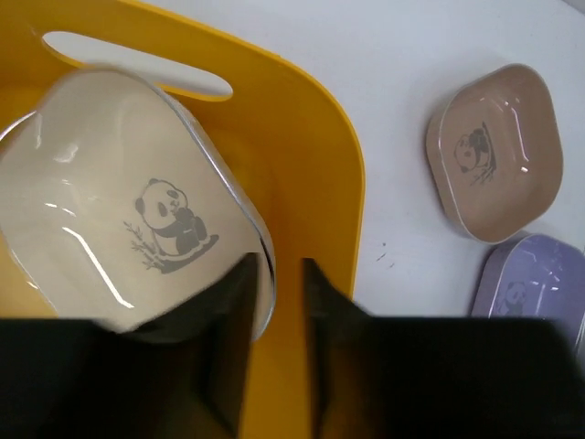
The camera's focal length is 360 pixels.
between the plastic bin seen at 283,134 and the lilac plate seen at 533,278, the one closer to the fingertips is the plastic bin.
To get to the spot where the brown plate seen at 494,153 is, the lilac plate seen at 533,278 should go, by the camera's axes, 66 mm to the left, 132 mm up and 39 mm back.
